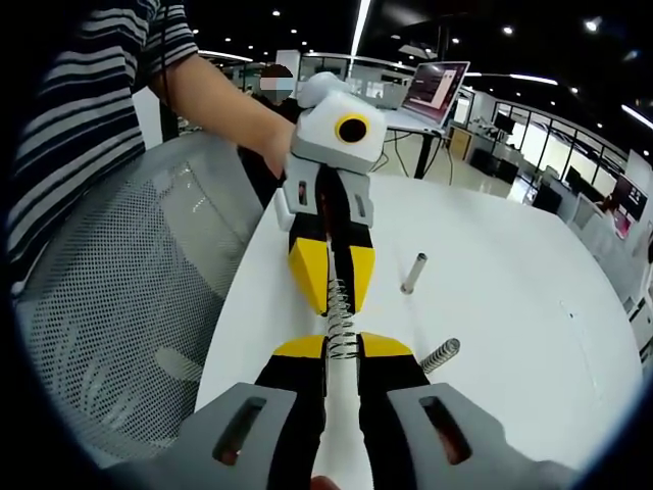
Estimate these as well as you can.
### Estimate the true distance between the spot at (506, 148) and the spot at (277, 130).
535cm.

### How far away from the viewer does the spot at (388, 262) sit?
29cm.

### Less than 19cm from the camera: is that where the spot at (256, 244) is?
No.

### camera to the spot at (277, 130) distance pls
22cm.

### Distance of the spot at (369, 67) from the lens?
393cm.

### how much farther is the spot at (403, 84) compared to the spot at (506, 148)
67cm.

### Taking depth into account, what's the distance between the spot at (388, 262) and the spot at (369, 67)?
565cm.

